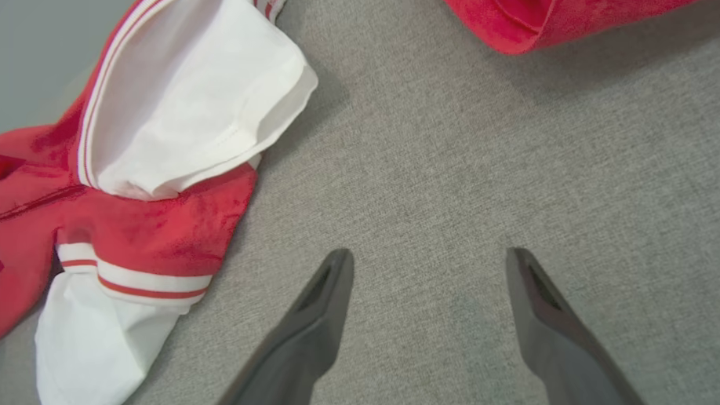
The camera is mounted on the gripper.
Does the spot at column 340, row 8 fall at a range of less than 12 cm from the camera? No.
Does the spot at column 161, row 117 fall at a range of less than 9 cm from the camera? No.
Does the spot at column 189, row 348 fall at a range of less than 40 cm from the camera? Yes.
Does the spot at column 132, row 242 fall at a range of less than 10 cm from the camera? No.
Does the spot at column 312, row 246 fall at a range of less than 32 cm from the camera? Yes.
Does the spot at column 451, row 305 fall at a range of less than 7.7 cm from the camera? No.
